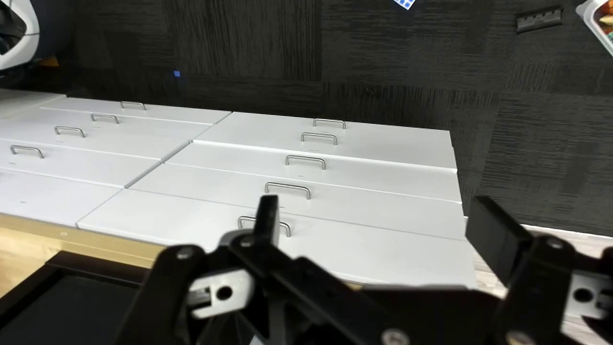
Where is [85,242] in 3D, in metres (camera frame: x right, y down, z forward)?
(-0.436, 0.135, 0.686)

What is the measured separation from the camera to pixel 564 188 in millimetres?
1250

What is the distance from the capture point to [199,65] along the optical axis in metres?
1.43

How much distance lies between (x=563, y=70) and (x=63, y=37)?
1902mm

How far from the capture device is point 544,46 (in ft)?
3.54

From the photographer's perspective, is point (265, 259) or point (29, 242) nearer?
point (265, 259)

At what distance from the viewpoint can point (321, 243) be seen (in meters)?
0.67

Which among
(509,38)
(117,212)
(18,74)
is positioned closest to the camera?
(117,212)

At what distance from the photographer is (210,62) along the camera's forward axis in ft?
4.65

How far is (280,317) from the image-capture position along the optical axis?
97 millimetres

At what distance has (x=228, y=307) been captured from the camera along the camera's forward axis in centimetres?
11.6

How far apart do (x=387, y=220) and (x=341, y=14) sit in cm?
79.3

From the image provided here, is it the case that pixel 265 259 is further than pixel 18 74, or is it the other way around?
pixel 18 74

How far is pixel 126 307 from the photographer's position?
59.2 centimetres

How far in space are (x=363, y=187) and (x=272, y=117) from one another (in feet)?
1.90

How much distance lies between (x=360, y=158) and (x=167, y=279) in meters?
0.91

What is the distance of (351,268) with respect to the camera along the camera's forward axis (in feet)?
1.98

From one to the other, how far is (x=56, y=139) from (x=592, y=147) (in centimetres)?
175.4

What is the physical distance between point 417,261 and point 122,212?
2.028 feet

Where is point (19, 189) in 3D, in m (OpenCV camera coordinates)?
(-0.706, 0.040, 0.860)

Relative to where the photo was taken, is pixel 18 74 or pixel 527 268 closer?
pixel 527 268

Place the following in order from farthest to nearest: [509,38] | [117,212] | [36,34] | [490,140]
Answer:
[36,34] → [490,140] → [509,38] → [117,212]

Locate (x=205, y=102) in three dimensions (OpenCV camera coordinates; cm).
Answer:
(-44.4, -30.7, 151.3)
